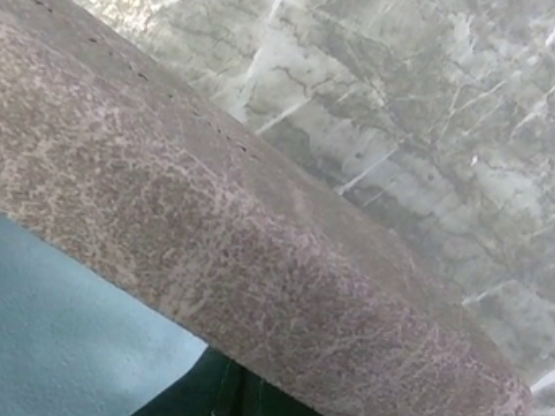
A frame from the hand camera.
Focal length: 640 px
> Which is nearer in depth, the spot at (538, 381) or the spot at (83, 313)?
the spot at (83, 313)
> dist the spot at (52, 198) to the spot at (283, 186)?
37 millimeters
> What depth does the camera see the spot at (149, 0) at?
145 millimeters
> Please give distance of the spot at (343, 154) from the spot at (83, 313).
72 millimeters
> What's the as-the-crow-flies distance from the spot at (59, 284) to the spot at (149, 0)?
66 millimeters
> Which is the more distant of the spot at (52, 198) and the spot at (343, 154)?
the spot at (343, 154)
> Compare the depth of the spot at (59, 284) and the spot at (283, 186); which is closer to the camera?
the spot at (283, 186)
